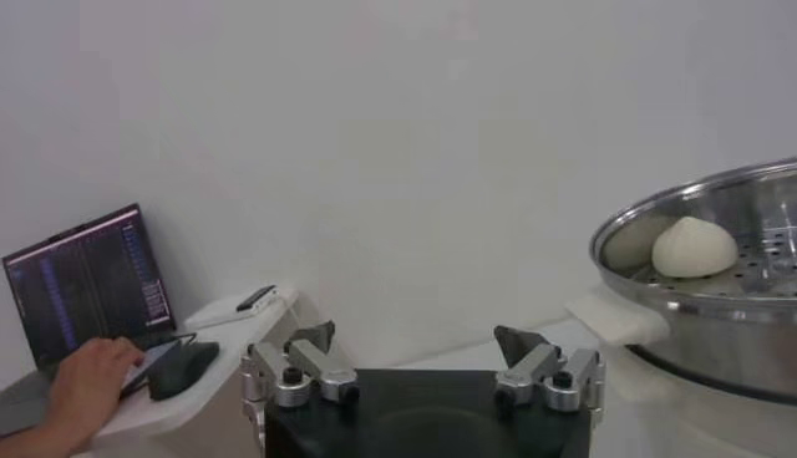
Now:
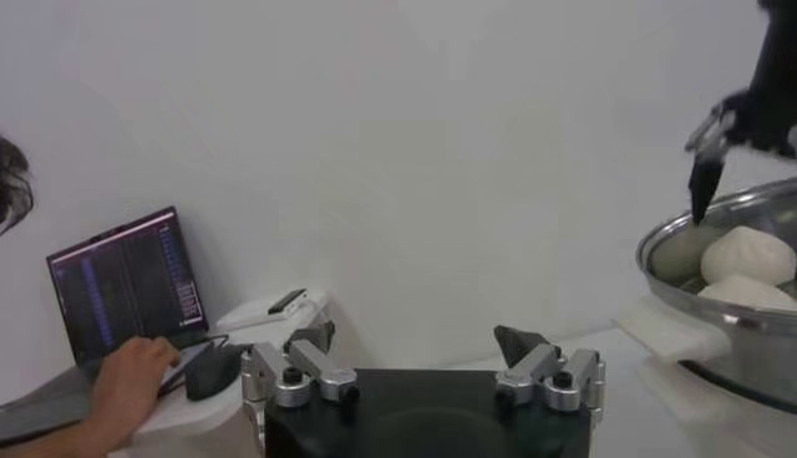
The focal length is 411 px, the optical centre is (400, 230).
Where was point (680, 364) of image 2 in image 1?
[627, 348]
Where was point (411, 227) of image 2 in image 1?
[380, 222]
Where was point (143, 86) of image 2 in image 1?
[103, 80]
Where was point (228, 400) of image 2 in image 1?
[192, 399]
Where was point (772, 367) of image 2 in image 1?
[704, 348]
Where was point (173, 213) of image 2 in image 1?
[137, 210]
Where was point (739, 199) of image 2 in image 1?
[684, 191]
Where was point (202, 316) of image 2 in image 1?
[169, 315]
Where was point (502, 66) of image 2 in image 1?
[466, 62]
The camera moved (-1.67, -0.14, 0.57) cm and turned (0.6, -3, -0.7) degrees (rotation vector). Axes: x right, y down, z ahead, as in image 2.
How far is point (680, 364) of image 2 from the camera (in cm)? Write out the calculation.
Match in image 1: (627, 348)
Lens distortion: small
Corrected for the turn = (627, 348) rotated by (-0.6, 3, 0.7) degrees = (655, 359)
Disparity in x = 655 - 680 = -25 px
Pixels from centre = 655 - 400 = 255 px
Depth = (focal length · move right - pixels from centre · move ahead) / disparity = (411 · (-1.67) - 255 · 0.57) / (-25) = (-686.37 - 145.35) / (-25) = -831.72 / (-25) = 33.3 cm
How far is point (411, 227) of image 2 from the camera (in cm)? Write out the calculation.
Match in image 1: (380, 222)
Lens distortion: small
Corrected for the turn = (380, 222) rotated by (-0.6, 3, 0.7) degrees = (402, 226)
Disparity in x = 402 - 411 = -9 px, too small to triangulate
Depth by eye ≈ 71.1 cm
